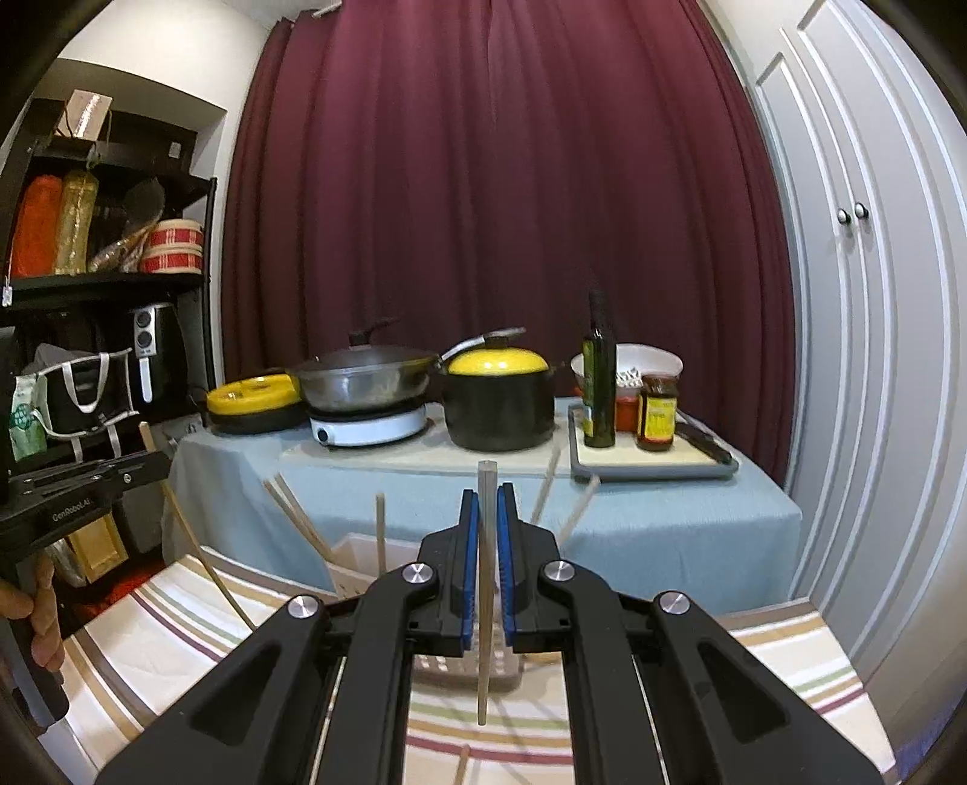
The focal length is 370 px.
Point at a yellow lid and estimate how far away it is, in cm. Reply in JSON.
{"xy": [508, 361], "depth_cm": 64.6}
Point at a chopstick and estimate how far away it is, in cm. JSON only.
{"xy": [555, 448], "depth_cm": 61.8}
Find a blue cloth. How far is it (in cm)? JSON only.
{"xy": [717, 541], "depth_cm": 43.8}
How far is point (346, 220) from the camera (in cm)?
98.4
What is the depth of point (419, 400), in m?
0.754
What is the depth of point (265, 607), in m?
0.402
